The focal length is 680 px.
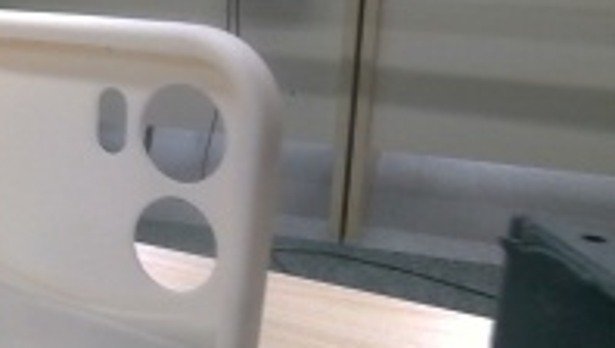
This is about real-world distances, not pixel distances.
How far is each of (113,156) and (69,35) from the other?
0.024 m

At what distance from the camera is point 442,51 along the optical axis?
1.307 m

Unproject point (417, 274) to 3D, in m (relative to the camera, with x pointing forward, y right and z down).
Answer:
(1.443, 0.217, 0.207)

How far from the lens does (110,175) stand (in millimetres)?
126

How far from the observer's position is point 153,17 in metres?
1.366

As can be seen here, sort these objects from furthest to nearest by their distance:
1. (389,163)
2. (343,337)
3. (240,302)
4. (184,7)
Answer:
1. (389,163)
2. (184,7)
3. (343,337)
4. (240,302)

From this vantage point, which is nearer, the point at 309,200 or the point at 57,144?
the point at 57,144

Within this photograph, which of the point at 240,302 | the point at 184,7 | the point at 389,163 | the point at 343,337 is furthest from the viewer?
the point at 389,163

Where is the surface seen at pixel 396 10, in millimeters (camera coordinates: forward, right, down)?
(1288, 151, -293)

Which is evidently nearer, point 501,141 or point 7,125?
point 7,125

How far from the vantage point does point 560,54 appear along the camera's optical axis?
1.269 m

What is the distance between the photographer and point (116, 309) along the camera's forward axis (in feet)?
0.430

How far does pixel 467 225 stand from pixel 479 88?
0.313 meters

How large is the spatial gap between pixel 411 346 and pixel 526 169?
114.8cm

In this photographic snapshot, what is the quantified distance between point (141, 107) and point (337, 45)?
1.236m

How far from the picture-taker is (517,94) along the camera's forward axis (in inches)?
51.81

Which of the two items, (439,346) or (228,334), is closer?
(228,334)

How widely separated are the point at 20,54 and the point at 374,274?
134.3 centimetres

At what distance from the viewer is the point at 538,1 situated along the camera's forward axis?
48.61 inches

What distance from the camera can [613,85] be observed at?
1.274 metres

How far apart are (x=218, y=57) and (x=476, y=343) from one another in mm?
250

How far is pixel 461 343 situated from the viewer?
322 millimetres

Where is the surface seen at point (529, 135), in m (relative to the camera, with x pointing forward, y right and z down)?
(1.347, 0.396, -0.069)
